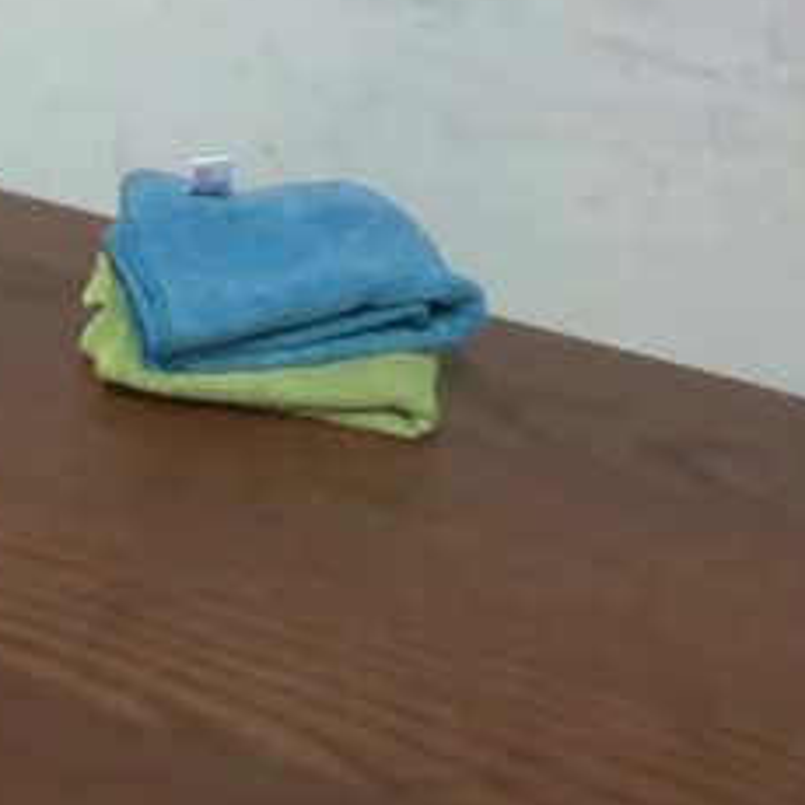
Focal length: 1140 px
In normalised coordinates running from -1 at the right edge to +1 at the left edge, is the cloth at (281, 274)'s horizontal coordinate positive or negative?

positive

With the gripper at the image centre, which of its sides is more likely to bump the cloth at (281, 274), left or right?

left

